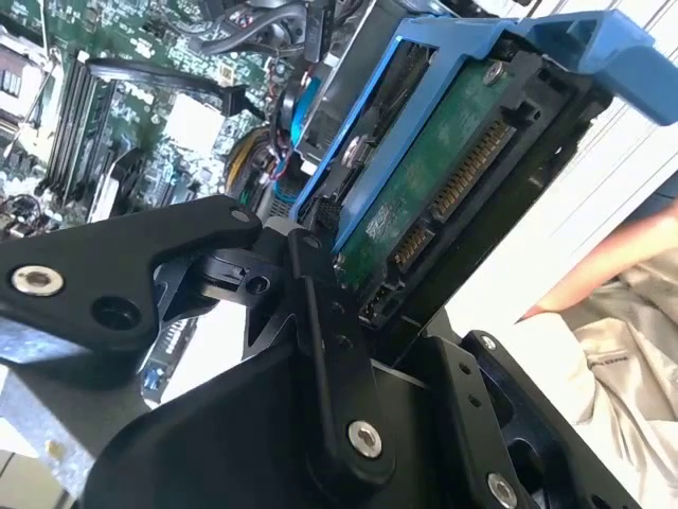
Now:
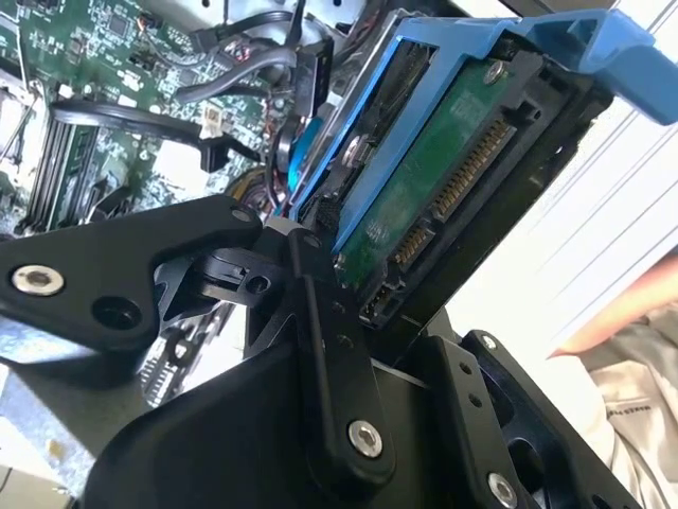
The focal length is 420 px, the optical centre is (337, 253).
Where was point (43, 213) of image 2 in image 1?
[61, 175]
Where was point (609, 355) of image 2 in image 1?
[590, 315]
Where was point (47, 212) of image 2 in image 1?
[64, 174]
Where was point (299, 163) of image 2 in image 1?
[300, 119]
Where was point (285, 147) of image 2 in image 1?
[289, 103]
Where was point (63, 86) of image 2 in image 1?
[81, 52]
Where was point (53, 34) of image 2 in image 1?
[70, 4]
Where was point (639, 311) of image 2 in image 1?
[614, 269]
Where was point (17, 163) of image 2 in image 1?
[36, 128]
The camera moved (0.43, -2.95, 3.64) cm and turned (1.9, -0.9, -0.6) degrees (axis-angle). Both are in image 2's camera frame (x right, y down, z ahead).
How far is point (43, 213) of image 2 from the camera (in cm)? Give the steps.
In image 1: (61, 175)
Lens distortion: small
Without the rotation = (61, 175) rotated by (-1.9, 0.9, 0.6) degrees = (73, 187)
Parallax in x = 73 − 43 = 30 px
Pixels from centre = 73 − 337 = -264 px
Depth = (focal length × move right − pixels from centre × move ahead) ÷ parallax = (420 × 0.43 − (-264) × 3.64) ÷ 30 = (180.6 − (-960.96)) ÷ 30 = 1141.56 ÷ 30 = 38.1 cm
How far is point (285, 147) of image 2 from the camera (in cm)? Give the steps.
In image 1: (289, 103)
Lens distortion: small
Without the rotation = (289, 103) rotated by (-1.9, 0.9, 0.6) degrees = (298, 118)
Parallax in y = 118 − 147 = -29 px
Pixels from centre = 118 − 253 = -135 px
Depth = (focal length × move down − pixels from centre × move ahead) ÷ parallax = (420 × (-2.95) − (-135) × 3.64) ÷ (-29) = (-1239 − (-491.4)) ÷ (-29) = -747.6 ÷ (-29) = 25.8 cm
